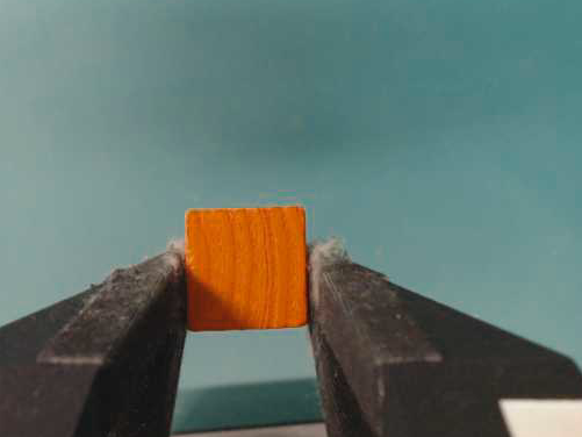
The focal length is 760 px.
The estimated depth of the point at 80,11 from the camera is 13 inches.
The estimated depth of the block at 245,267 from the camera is 6 inches.
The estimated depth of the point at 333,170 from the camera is 13 inches.
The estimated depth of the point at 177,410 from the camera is 12 inches.
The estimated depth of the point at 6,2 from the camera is 13 inches.
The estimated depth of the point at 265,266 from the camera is 6 inches.
